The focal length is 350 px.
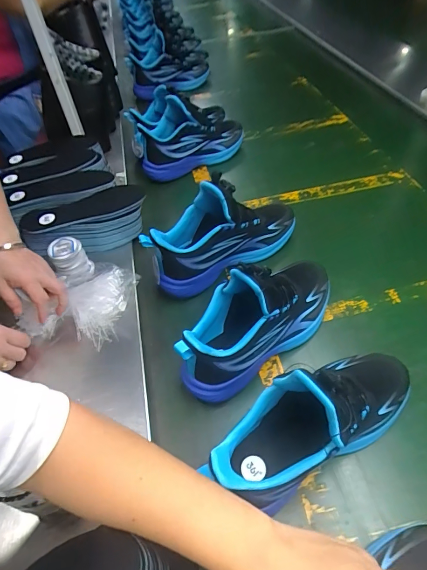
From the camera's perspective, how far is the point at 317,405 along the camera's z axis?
40.3cm

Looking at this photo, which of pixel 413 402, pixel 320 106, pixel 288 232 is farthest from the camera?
pixel 320 106

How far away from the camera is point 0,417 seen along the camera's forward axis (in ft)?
0.737

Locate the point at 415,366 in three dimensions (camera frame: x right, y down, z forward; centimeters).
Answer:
(28.4, 11.5, 50.0)

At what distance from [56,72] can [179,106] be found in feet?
0.833

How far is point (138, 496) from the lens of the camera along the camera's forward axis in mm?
242

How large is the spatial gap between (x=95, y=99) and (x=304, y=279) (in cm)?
62.6

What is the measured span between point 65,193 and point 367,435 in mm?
615

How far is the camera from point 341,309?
571mm

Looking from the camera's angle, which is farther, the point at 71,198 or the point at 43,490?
the point at 71,198

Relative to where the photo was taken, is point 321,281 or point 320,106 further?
point 320,106

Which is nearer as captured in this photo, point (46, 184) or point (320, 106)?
point (46, 184)

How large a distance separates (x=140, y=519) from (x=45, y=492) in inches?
2.73

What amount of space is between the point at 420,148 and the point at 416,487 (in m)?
1.008

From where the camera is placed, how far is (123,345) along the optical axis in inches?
20.84

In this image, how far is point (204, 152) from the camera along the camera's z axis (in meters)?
0.840

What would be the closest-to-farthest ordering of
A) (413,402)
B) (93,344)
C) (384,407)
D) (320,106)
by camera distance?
(384,407), (413,402), (93,344), (320,106)

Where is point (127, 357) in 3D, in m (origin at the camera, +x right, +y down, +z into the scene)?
(-0.126, 0.106, 0.518)

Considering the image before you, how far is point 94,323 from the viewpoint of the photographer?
548 mm

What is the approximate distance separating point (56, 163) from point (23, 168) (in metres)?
0.069

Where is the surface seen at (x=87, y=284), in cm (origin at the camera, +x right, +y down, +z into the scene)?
(-20.8, 0.0, 58.6)

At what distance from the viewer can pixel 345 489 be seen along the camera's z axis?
40.8cm

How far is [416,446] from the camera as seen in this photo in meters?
0.433
